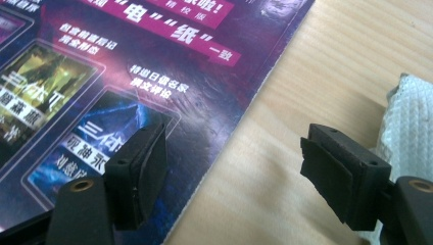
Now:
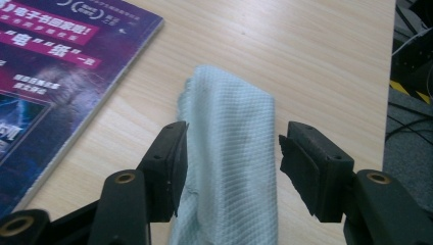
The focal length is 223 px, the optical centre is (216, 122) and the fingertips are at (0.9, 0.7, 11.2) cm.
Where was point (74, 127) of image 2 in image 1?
[212, 155]
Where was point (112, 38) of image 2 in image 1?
[253, 22]
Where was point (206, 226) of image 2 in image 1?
out of view
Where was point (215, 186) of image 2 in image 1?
out of view
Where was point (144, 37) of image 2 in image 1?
[294, 25]
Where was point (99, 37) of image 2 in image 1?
[235, 19]
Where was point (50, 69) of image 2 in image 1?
[175, 62]
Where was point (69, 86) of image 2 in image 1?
[202, 90]
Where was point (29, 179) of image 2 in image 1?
[159, 230]
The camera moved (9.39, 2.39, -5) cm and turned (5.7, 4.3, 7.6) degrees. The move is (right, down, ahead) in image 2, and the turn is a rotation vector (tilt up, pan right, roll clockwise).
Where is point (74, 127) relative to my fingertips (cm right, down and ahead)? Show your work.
Same point in image 1: (212, 155)
Lens distortion: small
With the camera's turn undone = (212, 155) rotated by (-5.7, -4.3, -7.6) degrees = (201, 180)
Shift in x = 201 - 74 = 127 px
Pixels from centre = 201 - 216 = -15 px
Depth = (focal length × move right - pixels from centre × move ahead) / shift = (223 × 9.39 - (-15) × (-5)) / 127 = (2093.97 - 75) / 127 = 2018.97 / 127 = 15.9 cm
Right of the camera = (x - centre x) × depth / focal length = (74 - 216) × 15.9 / 223 = -10.1 cm
Down from the camera = (y - centre y) × depth / focal length = (127 - 122) × 15.9 / 223 = 0.4 cm
Offset = (right, down, depth) - fingertips = (-10.1, 0.4, 15.9) - (0.9, 0.7, 11.2) = (-11.0, -0.3, 4.7) cm
If I closed now, would that point be between the fingertips? no
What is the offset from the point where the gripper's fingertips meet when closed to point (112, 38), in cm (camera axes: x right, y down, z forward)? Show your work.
Same point in image 1: (253, 22)
Lens distortion: small
With the camera's turn undone = (253, 22) rotated by (-5.7, -4.3, -7.6) degrees = (223, 45)
Shift in x = 223 - 112 = 111 px
Pixels from centre = 223 - 216 = 7 px
Depth = (focal length × move right - pixels from centre × move ahead) / shift = (223 × 9.39 - 7 × (-5)) / 111 = (2093.97 - (-35)) / 111 = 2128.97 / 111 = 19.2 cm
Right of the camera = (x - centre x) × depth / focal length = (112 - 216) × 19.2 / 223 = -9.0 cm
Down from the camera = (y - centre y) × depth / focal length = (38 - 122) × 19.2 / 223 = -7.2 cm
Offset = (right, down, depth) - fingertips = (-9.0, -7.2, 19.2) - (0.9, 0.7, 11.2) = (-9.9, -7.9, 8.0) cm
If I closed now, would that point be between the fingertips? no
